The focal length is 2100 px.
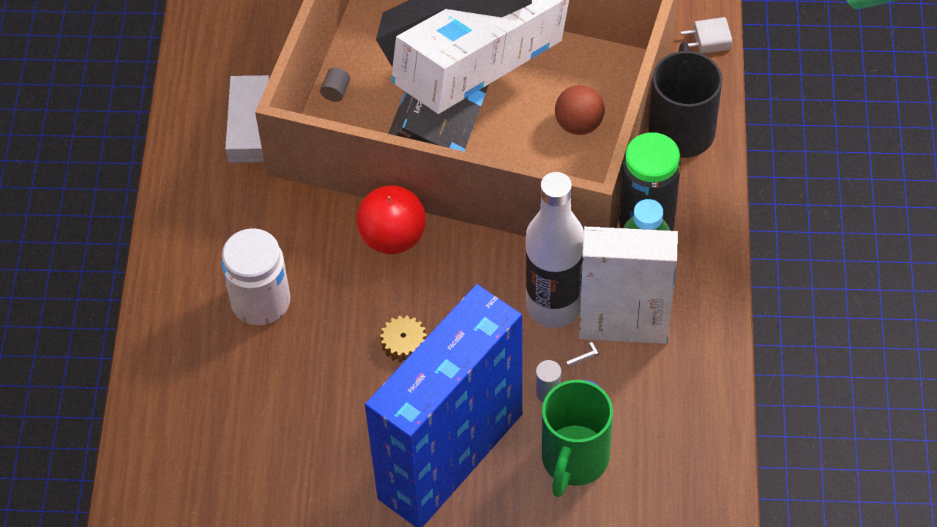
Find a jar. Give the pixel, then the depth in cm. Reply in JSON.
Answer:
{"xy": [255, 277], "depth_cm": 219.2}

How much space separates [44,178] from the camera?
10.856 ft

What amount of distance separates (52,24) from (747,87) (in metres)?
1.149

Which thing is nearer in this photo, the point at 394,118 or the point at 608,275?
the point at 608,275

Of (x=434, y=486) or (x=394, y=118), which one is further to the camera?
(x=394, y=118)

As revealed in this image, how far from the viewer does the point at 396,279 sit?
2.303m

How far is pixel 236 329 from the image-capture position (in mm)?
2274

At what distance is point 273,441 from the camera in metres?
2.200

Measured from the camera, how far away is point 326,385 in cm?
223.5

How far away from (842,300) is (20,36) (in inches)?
55.41

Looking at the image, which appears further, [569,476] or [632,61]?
[632,61]

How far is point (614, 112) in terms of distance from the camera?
7.918 feet

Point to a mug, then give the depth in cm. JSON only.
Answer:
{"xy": [686, 87], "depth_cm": 239.0}

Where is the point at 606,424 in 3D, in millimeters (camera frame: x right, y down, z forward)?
(141, 164, 2146)

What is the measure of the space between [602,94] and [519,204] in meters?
0.223

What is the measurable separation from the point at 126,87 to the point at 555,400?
1.483 metres

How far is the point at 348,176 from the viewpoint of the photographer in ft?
7.657

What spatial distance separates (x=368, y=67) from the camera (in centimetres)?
245.6

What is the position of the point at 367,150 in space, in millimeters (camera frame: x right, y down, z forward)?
(-109, -123, 2278)
